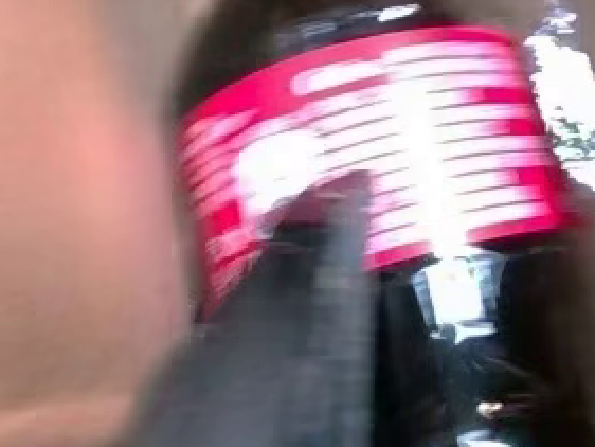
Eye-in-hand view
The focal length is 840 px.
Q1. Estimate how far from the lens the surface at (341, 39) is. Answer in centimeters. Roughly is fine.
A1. 12

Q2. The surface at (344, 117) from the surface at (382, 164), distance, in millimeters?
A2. 9

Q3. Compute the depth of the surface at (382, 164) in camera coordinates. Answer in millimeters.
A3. 108

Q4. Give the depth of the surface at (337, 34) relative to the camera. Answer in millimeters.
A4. 117

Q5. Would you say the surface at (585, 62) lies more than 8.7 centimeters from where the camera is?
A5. Yes.

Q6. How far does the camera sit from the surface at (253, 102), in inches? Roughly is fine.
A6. 5

